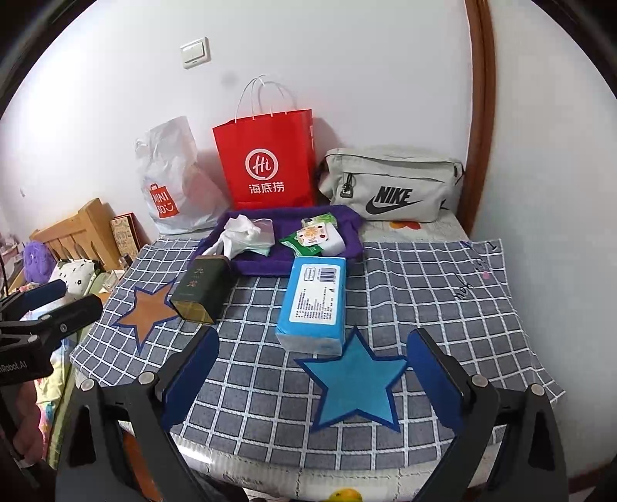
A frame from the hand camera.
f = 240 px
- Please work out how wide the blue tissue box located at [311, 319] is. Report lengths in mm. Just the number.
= 89
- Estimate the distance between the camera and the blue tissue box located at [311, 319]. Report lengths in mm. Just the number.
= 314
